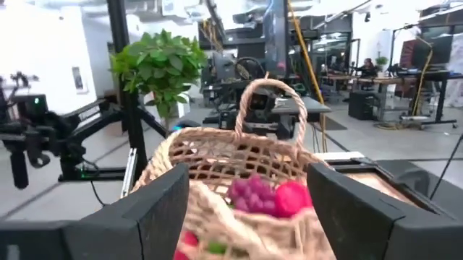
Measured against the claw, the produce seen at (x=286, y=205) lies right.
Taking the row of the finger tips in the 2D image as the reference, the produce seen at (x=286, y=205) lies below it.
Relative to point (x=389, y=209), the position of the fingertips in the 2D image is higher.
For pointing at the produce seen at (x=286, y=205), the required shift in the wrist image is down.
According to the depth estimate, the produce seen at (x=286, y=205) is 328 millimetres from the camera.
